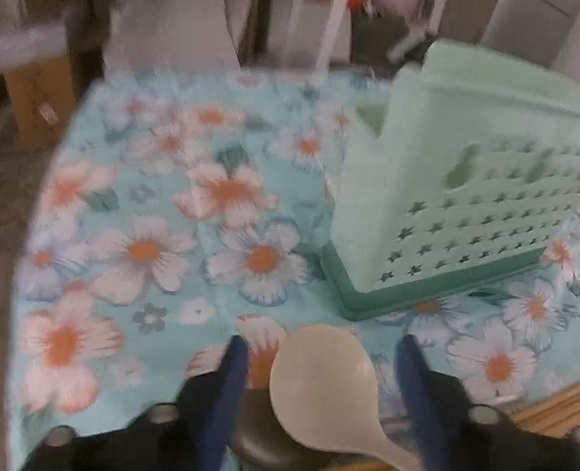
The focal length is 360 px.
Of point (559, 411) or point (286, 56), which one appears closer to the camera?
point (559, 411)

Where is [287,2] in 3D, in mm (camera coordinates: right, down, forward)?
(-29, -1005, 1331)

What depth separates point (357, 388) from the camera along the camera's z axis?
15.8cm

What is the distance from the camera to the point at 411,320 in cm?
19.6

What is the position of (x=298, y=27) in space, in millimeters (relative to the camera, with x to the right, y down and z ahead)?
(20, -899, 1379)

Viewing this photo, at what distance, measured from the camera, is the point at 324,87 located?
0.376 meters

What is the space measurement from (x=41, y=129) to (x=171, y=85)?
0.917m

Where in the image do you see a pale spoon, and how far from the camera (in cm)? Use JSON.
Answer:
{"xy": [323, 392], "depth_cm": 15.3}

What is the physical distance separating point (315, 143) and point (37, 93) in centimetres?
101.0

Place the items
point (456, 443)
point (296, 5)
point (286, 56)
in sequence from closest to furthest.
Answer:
point (456, 443) < point (296, 5) < point (286, 56)

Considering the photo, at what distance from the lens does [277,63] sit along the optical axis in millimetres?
1242

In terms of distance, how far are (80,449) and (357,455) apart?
4.85 inches

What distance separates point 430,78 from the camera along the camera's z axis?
106 mm

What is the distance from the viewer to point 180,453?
6.7 cm

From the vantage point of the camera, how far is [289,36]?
1.219 m

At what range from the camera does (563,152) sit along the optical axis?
15.1 centimetres

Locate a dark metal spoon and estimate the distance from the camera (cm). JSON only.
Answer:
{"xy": [264, 440], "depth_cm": 13.4}

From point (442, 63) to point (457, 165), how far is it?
2.74 inches

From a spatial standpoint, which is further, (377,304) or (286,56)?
(286,56)
